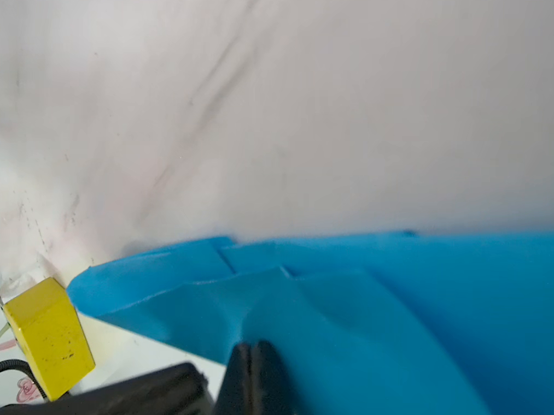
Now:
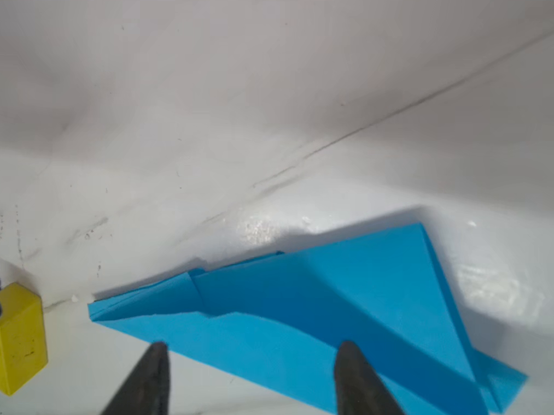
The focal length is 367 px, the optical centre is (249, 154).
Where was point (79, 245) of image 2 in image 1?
[72, 233]
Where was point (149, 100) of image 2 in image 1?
[54, 4]
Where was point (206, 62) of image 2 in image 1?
out of view
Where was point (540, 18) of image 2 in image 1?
out of view
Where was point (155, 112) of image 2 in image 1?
[64, 21]
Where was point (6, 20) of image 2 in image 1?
out of view
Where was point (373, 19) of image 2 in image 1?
out of view
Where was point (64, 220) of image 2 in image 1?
[54, 203]
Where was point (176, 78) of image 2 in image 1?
out of view
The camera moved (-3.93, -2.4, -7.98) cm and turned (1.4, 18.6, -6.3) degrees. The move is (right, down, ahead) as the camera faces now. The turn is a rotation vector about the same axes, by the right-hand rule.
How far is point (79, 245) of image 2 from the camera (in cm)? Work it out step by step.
In image 1: (72, 233)
Lens distortion: small
Corrected for the turn = (72, 233) rotated by (-1.4, -18.6, 6.3) degrees = (-123, 232)
Parallax in x = -123 - 79 = -202 px
Pixels from centre = -123 - 249 = -372 px
Depth = (focal length * move right - pixels from centre * move ahead) / parallax = (367 * (-3.93) - (-372) * (-7.98)) / (-202) = (-1442.31 - 2968.56) / (-202) = -4410.87 / (-202) = 21.8 cm
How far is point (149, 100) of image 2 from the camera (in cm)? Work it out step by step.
In image 1: (54, 4)
Lens distortion: small, but non-square pixels can throw off triangulation
Depth ~ 16.5 cm
